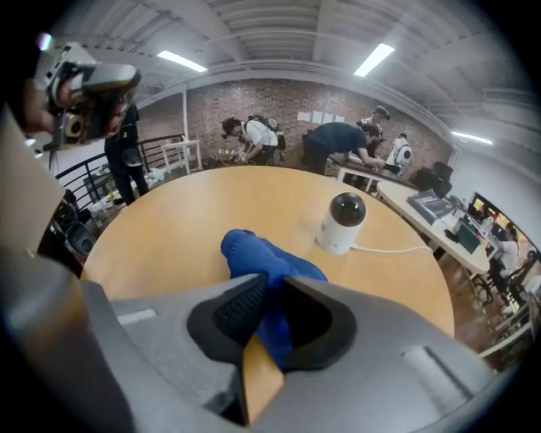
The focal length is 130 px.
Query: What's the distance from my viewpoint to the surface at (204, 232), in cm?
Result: Its depth is about 24.1cm.
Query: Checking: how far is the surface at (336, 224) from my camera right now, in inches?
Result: It's 7.7in away.
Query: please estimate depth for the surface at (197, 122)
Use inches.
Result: Its depth is about 112.0in.
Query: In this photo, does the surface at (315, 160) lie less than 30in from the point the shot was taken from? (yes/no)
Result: No
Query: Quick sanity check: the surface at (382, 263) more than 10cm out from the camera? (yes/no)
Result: Yes
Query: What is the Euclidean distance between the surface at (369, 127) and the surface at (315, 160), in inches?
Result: Estimated: 44.2in.
